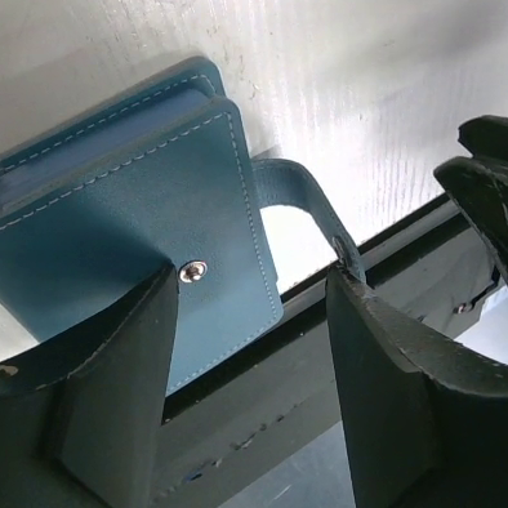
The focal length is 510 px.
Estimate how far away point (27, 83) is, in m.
0.115
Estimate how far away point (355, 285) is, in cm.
12.4
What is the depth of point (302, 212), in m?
0.197
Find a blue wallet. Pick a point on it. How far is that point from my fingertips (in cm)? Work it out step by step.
Where the fingertips would meet: at (250, 275), depth ~ 14.9 cm
Blue wallet: at (147, 182), depth ~ 12.5 cm
Ahead = object depth - fingertip depth = 12.5 - 14.9 = -2.4 cm
Right of the fingertips ~ -2.5 cm
Down from the fingertips ~ -2.6 cm
Straight-line distance = sqrt(ahead**2 + right**2 + down**2) = sqrt((-2.4)**2 + (-2.5)**2 + (-2.6)**2) = 4.3 cm
